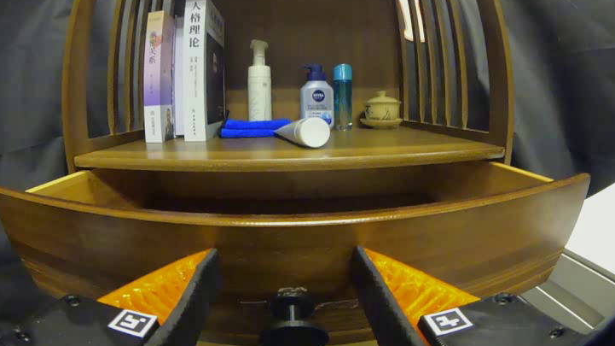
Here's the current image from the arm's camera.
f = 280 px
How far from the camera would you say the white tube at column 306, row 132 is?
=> ~32.0 centimetres.
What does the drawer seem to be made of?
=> Brown wood
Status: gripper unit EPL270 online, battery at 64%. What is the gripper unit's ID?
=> EPL270
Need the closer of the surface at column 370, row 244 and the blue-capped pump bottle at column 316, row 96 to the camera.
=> The surface at column 370, row 244.
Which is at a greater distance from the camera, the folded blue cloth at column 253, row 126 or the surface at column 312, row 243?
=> The folded blue cloth at column 253, row 126.
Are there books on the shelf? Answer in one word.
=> Yes
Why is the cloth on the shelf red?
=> The cloth on the shelf is blue, not red.
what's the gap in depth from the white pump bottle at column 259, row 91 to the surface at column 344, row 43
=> ~8.9 centimetres.
